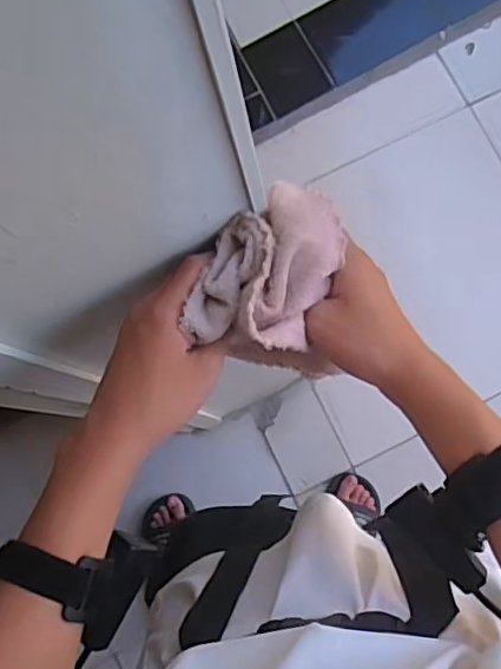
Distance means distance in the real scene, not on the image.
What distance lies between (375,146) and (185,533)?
111.9 cm

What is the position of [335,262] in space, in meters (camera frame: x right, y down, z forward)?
(0.056, -0.047, 0.430)

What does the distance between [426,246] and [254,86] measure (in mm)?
543

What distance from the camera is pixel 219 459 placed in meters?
1.422

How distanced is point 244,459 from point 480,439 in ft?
3.520

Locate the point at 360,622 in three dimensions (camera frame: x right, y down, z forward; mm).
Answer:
(67, 175, 401)

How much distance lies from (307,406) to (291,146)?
0.613 metres

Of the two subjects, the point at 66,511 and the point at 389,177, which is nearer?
the point at 66,511

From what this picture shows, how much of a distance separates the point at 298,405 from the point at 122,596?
1005 mm

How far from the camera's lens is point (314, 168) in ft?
5.062

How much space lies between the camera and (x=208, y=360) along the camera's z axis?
438mm

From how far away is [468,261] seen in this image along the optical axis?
1.451 meters

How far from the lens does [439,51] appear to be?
1.540 meters

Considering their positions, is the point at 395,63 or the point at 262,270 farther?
the point at 395,63

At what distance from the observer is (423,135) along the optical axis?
1.508 metres

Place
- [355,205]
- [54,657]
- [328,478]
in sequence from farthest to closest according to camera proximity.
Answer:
[355,205] > [328,478] > [54,657]

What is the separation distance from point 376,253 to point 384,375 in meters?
1.169

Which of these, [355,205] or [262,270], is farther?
[355,205]

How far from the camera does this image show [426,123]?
59.47 inches

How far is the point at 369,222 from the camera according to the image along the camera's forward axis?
1543mm

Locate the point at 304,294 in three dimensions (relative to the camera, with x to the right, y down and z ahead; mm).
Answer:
(36, -26, 432)

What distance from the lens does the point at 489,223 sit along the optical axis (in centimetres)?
144.0

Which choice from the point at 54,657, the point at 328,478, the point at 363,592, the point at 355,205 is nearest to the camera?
the point at 54,657
